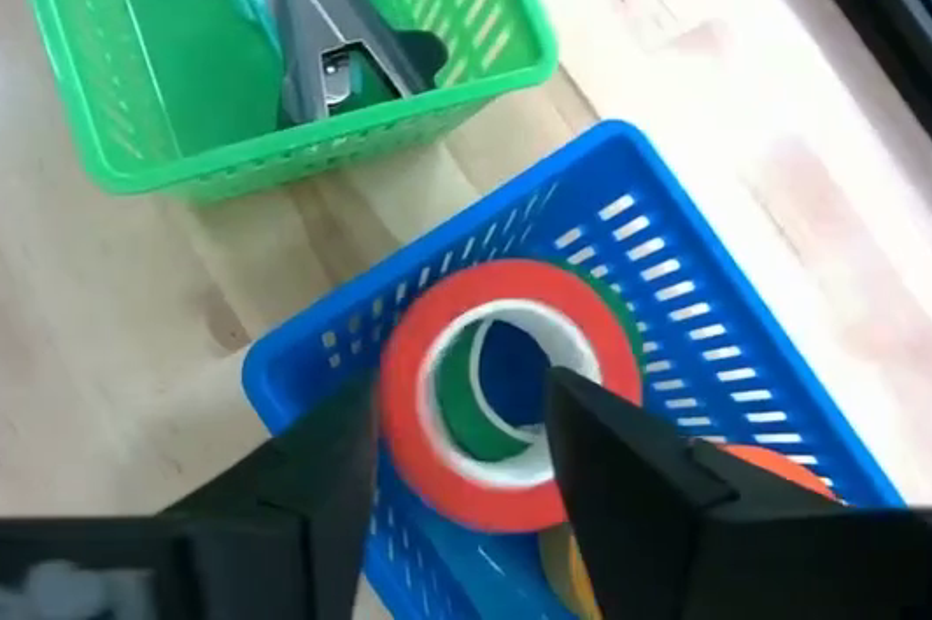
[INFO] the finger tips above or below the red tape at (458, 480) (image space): Above
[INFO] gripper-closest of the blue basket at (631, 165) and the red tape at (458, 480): The red tape
